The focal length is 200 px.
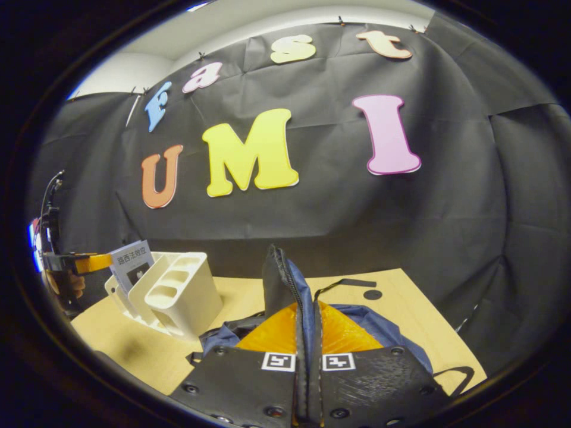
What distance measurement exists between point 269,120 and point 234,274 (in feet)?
2.158

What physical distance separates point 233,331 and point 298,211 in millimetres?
431

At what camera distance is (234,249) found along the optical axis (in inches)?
26.20

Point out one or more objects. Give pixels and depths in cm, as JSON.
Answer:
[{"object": "bookshelf", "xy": [173, 291], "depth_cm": 36.5}, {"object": "black strap", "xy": [345, 282], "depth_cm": 57.2}, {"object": "small dark disc", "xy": [371, 294], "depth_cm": 47.5}, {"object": "wooden table", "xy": [411, 297], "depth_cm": 40.3}, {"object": "blue-lined schoolbag", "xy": [381, 327], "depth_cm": 27.3}]

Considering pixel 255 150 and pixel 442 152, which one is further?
pixel 255 150

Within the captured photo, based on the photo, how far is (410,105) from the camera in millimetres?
406

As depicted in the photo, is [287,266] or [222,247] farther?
[222,247]

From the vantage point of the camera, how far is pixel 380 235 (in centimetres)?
54.4

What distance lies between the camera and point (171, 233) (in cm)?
74.2

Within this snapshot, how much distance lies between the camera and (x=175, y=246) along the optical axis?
2.437ft

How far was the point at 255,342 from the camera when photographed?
78mm

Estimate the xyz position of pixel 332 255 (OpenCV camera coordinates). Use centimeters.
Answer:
(15.4, 15.6, 59.8)

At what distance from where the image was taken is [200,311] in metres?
0.386

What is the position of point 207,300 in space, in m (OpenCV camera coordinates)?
(-0.221, 0.260, 0.433)

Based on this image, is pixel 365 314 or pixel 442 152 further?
pixel 442 152

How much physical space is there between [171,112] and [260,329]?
1.097m

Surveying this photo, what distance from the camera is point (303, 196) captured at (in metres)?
0.582

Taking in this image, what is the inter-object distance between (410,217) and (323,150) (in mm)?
366
